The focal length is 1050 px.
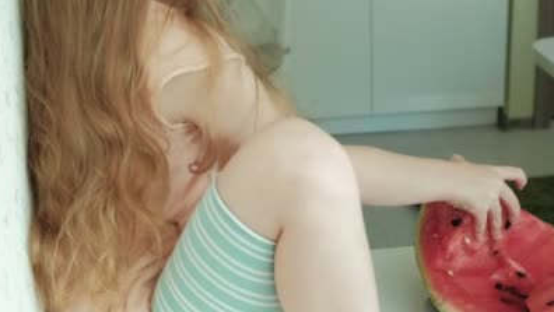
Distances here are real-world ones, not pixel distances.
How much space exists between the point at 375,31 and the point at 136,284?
2316 millimetres

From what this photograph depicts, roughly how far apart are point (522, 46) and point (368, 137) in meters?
0.57

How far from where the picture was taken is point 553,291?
1046mm

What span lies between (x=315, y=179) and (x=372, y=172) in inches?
7.6

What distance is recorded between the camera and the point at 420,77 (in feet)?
10.8

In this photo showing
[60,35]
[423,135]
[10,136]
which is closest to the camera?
[10,136]

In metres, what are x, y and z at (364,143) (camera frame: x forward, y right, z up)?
(3.27, 0.27, 0.04)

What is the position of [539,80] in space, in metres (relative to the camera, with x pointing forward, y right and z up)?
(3.31, 0.83, 0.24)

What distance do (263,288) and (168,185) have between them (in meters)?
0.17

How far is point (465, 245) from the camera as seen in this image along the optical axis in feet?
3.68

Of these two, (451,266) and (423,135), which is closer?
(451,266)

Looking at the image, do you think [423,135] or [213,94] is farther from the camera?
[423,135]

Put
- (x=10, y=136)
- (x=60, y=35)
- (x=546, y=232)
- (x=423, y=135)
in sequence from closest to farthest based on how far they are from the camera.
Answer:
1. (x=10, y=136)
2. (x=60, y=35)
3. (x=546, y=232)
4. (x=423, y=135)

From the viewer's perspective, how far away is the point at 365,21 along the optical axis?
3201mm

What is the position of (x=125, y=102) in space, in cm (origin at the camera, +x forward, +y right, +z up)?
(94, -14, 5)

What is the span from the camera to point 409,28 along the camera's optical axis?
3235 mm

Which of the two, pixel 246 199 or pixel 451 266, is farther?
pixel 451 266

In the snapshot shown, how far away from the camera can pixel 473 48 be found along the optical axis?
3281mm

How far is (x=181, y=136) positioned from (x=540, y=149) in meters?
2.33

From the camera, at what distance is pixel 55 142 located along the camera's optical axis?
929 mm

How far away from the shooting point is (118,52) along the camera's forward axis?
95 cm

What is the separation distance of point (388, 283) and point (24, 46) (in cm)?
48

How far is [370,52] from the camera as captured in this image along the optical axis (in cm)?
325
